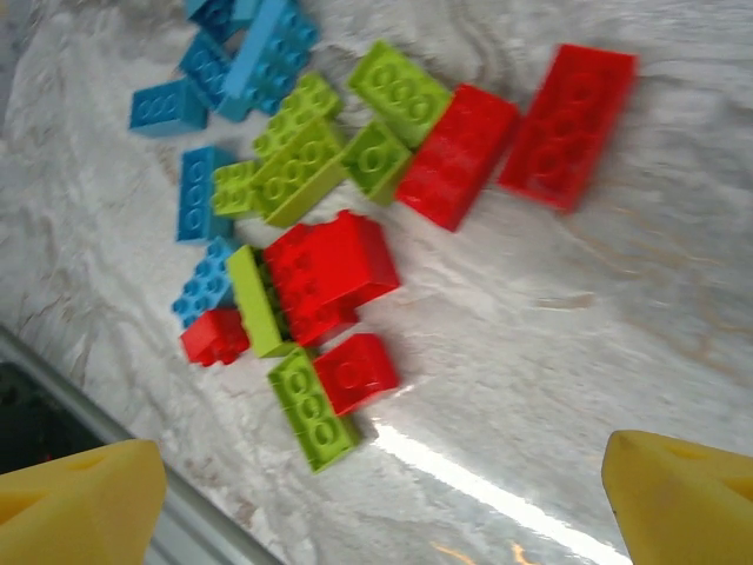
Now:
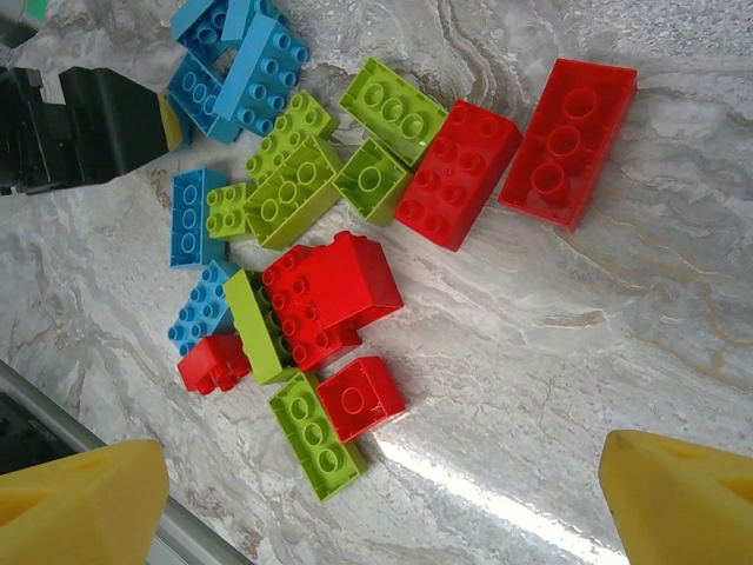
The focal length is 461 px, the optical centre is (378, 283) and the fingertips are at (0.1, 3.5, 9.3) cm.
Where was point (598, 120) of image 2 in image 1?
[597, 105]
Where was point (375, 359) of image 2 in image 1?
[372, 336]
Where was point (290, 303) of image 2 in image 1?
[290, 279]
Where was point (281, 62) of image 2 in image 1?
[291, 43]
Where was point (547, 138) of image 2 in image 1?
[547, 122]
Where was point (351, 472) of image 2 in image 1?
[344, 446]
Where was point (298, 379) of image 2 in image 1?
[296, 354]
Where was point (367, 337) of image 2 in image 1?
[365, 315]
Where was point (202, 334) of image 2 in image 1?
[205, 309]
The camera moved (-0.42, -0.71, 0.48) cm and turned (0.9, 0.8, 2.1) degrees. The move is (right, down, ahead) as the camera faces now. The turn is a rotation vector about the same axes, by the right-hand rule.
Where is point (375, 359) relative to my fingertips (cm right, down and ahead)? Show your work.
Same point in image 1: (372, 336)
Lens distortion: small
Corrected for the turn = (372, 336) rotated by (-0.9, -0.8, -2.1) degrees = (368, 344)
Parallax in y = 344 - 359 = -15 px
Pixels from centre = 344 - 283 = 61 px
Depth = (focal length * move down - pixels from centre * move ahead) / parallax = (461 * (-0.71) - 61 * 0.48) / (-15) = (-327.31 - 29.28) / (-15) = -356.59 / (-15) = 23.8 cm
Right of the camera = (x - centre x) * depth / focal length = (375 - 378) * 23.8 / 461 = -0.2 cm
Down from the camera = (y - centre y) * depth / focal length = (359 - 283) * 23.8 / 461 = 3.9 cm
From the fingertips = (right, down, depth) - fingertips = (-0.2, 3.9, 23.8) - (0.1, 3.5, 9.3) = (-0.3, 0.4, 14.5) cm
Would the fingertips close on that exact spot? no
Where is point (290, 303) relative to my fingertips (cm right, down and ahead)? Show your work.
Same point in image 1: (290, 279)
Lens distortion: small
Corrected for the turn = (290, 279) rotated by (-0.9, -0.8, -2.1) degrees = (283, 290)
Parallax in y = 290 - 303 = -13 px
Pixels from centre = 290 - 283 = 7 px
Depth = (focal length * move down - pixels from centre * move ahead) / parallax = (461 * (-0.71) - 7 * 0.48) / (-13) = (-327.31 - 3.36) / (-13) = -330.67 / (-13) = 25.4 cm
Right of the camera = (x - centre x) * depth / focal length = (290 - 378) * 25.4 / 461 = -4.8 cm
Down from the camera = (y - centre y) * depth / focal length = (303 - 283) * 25.4 / 461 = 1.1 cm
From the fingertips = (right, down, depth) - fingertips = (-4.8, 1.1, 25.4) - (0.1, 3.5, 9.3) = (-4.9, -2.4, 16.1) cm
Would the fingertips close on that exact spot? no
